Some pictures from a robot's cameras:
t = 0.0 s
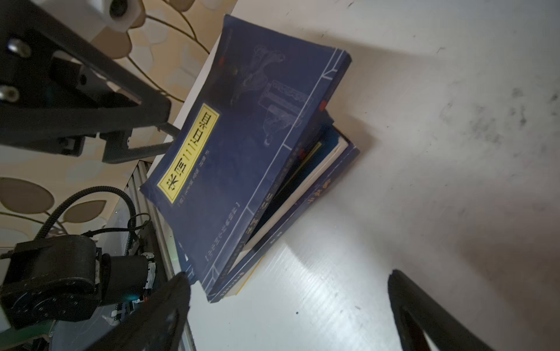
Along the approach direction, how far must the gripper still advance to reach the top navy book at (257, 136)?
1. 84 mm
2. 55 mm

1

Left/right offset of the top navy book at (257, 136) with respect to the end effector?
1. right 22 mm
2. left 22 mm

2

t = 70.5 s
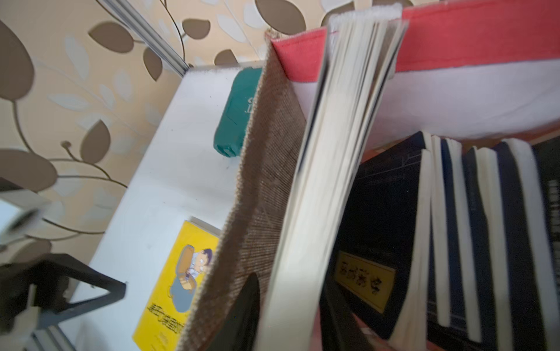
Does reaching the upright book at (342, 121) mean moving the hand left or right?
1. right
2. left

1

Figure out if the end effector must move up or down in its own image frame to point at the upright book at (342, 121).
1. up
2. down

1

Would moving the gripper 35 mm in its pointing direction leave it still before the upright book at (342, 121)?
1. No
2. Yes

1

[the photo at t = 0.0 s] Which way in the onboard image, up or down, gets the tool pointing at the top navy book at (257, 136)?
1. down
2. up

2

